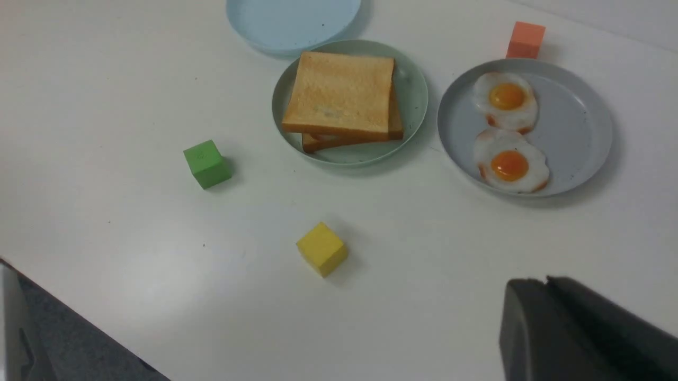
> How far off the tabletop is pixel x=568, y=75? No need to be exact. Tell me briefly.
Pixel x=568, y=75 is 0.02 metres above the tabletop.
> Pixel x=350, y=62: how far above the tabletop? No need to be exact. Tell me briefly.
Relative to the tabletop, the height of pixel x=350, y=62 is 0.04 metres.
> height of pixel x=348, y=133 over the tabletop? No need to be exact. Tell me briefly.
Pixel x=348, y=133 is 0.04 metres above the tabletop.
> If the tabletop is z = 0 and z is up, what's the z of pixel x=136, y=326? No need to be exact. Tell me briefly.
Measured up from the tabletop, pixel x=136, y=326 is at 0.00 metres.
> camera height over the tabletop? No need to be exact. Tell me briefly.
The camera is 0.47 metres above the tabletop.
